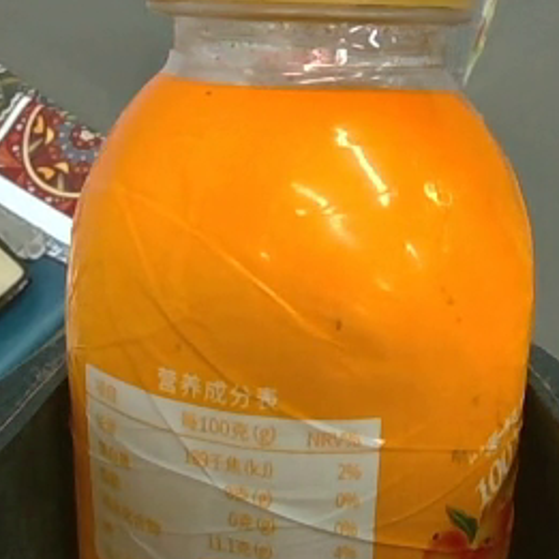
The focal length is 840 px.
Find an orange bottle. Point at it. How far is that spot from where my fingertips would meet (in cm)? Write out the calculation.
Where the fingertips would meet: at (294, 336), depth ≈ 14.9 cm
Orange bottle: at (300, 268), depth ≈ 8.6 cm
Forward = object depth - fingertip depth = 8.6 - 14.9 = -6.3 cm
Right of the fingertips ≈ 0.0 cm
Down from the fingertips ≈ -1.5 cm
Distance = √(forward² + right² + down²) = √((-6.3)² + 0.0² + (-1.5)²) = 6.5 cm
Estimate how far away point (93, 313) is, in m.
0.097
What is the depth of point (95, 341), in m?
0.097
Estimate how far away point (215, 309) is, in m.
0.087
